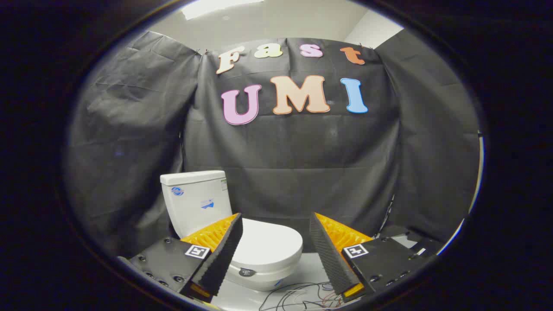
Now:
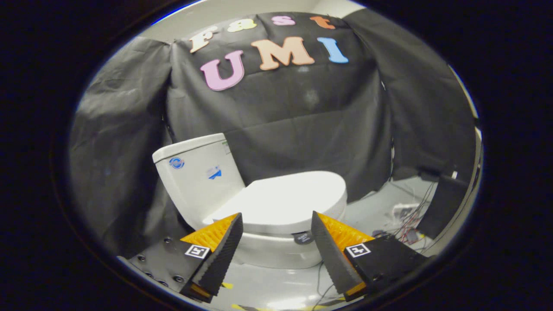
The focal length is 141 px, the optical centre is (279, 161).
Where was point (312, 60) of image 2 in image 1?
[327, 108]
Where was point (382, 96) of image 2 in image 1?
[394, 154]
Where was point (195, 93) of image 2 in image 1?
[212, 121]
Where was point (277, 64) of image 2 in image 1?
[290, 109]
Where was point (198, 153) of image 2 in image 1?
[195, 187]
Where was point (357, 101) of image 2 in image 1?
[365, 158]
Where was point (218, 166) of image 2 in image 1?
[212, 199]
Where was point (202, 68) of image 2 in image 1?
[222, 96]
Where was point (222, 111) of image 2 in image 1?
[232, 146]
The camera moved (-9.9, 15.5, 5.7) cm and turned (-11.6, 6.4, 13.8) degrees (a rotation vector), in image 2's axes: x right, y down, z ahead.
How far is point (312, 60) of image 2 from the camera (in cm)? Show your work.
Match in image 1: (327, 108)
Lens distortion: too large to triangulate
Estimated depth ≈ 64.0 cm
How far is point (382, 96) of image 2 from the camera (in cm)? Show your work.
Match in image 1: (394, 154)
Lens distortion: too large to triangulate
Estimated depth ≈ 73.7 cm
